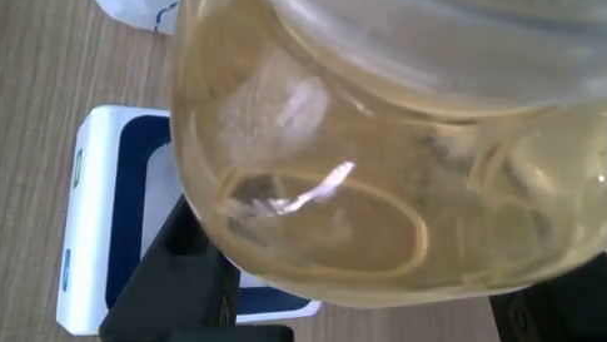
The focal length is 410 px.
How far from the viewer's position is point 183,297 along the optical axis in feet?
0.249

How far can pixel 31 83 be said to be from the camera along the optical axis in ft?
0.675

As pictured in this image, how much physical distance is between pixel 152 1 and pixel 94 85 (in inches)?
2.18

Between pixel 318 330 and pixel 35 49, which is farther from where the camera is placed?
pixel 318 330

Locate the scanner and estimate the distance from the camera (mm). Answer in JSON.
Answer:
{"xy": [115, 227], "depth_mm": 167}

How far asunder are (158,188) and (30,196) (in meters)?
0.073

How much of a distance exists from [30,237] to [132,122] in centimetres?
7.9

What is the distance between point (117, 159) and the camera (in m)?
0.170

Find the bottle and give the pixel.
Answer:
[418, 114]

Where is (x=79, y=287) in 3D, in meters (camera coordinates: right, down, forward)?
(-0.085, 0.044, 0.159)

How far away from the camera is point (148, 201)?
173 millimetres

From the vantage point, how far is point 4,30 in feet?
0.664

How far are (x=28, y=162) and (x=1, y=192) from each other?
0.017 meters

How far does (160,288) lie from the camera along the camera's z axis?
0.255 feet

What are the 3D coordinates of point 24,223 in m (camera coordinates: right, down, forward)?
(-0.131, 0.025, 0.196)

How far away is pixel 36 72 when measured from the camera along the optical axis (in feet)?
0.680

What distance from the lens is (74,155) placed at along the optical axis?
20.1cm

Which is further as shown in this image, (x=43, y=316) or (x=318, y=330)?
(x=318, y=330)
